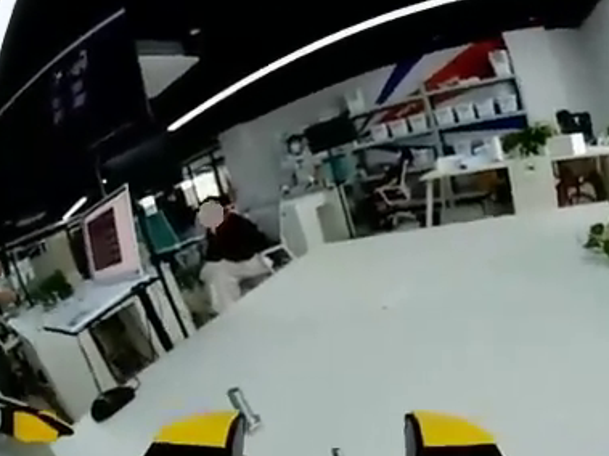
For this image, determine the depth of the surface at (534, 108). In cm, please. 442 cm
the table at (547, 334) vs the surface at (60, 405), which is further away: the surface at (60, 405)
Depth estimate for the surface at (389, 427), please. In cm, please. 34 cm
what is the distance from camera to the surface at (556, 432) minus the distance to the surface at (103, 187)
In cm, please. -67 cm
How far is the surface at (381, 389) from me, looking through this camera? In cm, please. 43 cm
